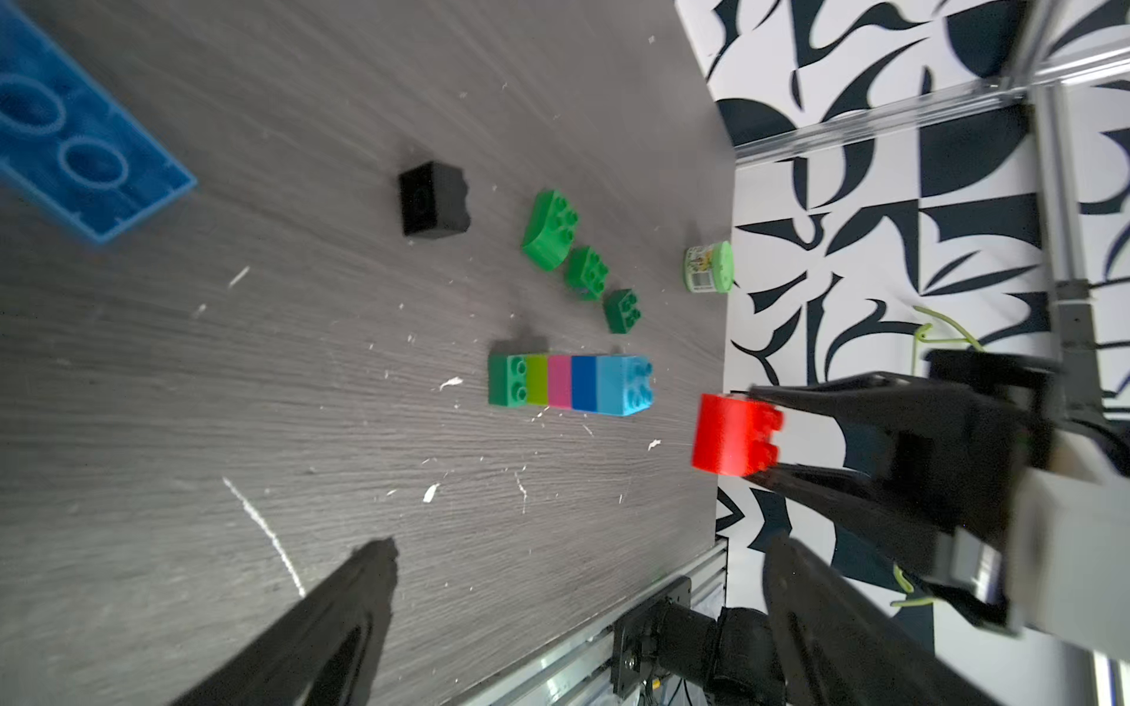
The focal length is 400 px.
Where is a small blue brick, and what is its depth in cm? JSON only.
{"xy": [621, 371], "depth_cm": 22.6}
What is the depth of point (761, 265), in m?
0.807
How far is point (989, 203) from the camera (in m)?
0.634
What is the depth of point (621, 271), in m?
0.416
